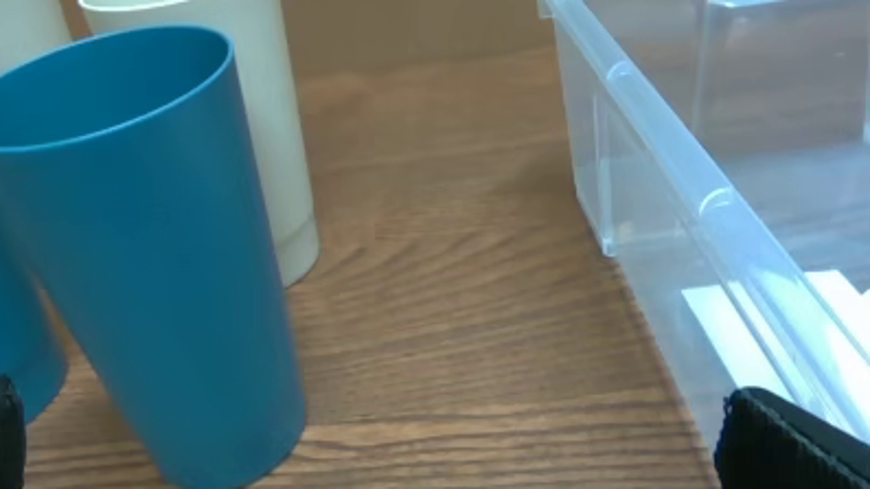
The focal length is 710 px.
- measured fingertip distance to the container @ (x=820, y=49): 36.9 centimetres
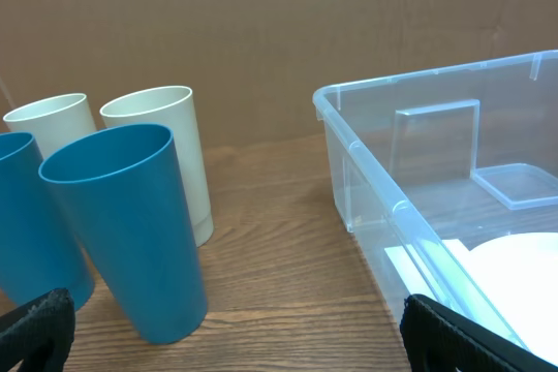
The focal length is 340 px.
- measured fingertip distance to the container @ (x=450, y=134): 40.5 centimetres
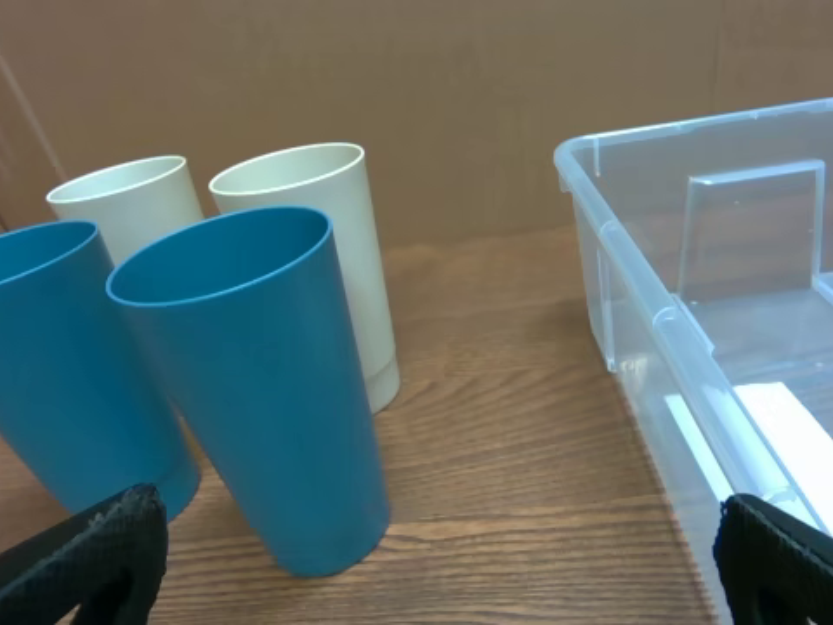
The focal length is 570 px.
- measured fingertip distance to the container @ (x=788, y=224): 40.1 centimetres
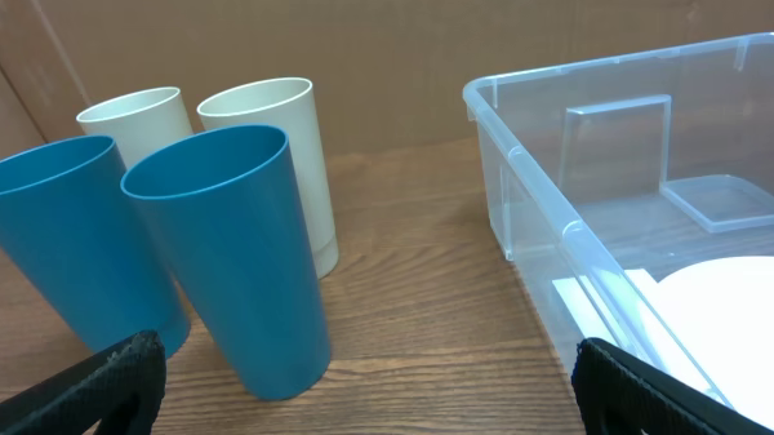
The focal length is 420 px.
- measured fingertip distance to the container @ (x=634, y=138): 36.9 centimetres
